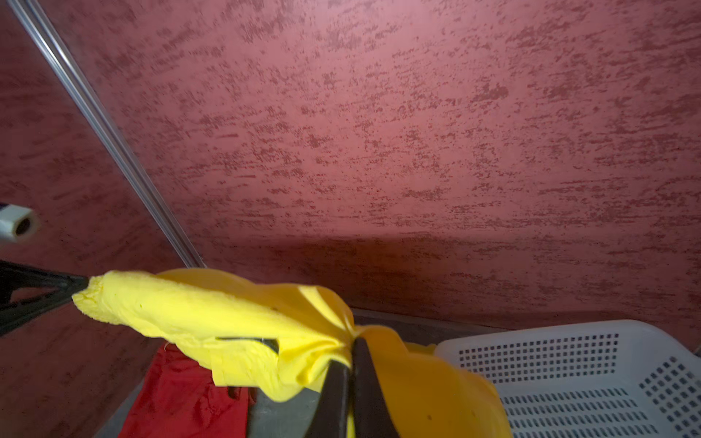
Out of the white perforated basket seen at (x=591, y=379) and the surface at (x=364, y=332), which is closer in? Looking at the white perforated basket seen at (x=591, y=379) and the surface at (x=364, y=332), the camera sits closer to the surface at (x=364, y=332).
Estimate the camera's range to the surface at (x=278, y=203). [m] The surface at (x=278, y=203) is at a depth of 0.567 m.
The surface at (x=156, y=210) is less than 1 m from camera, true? yes
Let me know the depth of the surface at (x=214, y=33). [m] The surface at (x=214, y=33) appears at a camera distance of 0.412 m.
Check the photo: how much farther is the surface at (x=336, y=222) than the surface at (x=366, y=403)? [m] From the viewpoint, the surface at (x=336, y=222) is farther than the surface at (x=366, y=403) by approximately 0.474 m.
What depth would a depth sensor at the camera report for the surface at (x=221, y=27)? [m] The camera sees the surface at (x=221, y=27) at a depth of 0.402 m.
